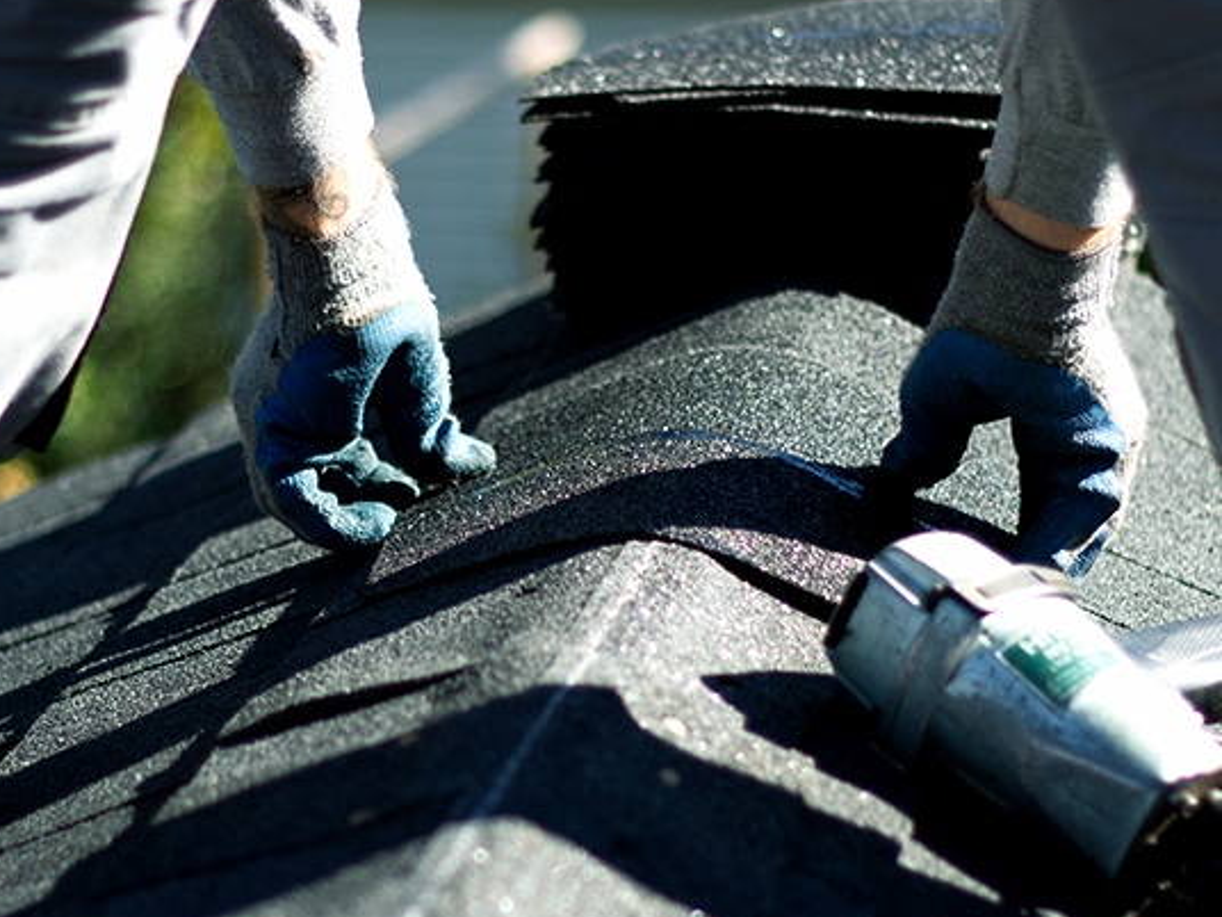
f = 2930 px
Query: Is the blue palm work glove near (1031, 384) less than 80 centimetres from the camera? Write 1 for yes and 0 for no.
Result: 0
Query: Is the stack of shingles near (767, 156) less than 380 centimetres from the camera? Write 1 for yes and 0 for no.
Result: 1
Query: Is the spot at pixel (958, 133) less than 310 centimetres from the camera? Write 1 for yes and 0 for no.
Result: 1
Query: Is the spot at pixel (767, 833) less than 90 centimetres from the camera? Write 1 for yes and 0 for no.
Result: 0
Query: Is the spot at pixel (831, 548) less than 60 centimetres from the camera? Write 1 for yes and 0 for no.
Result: 0
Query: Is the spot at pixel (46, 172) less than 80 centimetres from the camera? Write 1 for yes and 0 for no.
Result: 0
